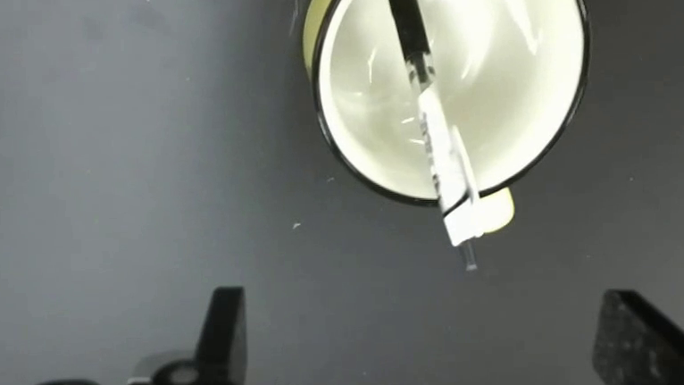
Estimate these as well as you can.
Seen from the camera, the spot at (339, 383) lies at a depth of 37.6 centimeters.
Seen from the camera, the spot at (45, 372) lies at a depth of 34.4 centimeters.
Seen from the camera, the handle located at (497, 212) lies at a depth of 26.8 centimeters.
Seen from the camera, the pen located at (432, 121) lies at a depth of 24.5 centimeters.
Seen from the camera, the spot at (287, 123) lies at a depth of 31.4 centimeters.
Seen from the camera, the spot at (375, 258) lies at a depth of 34.8 centimeters.
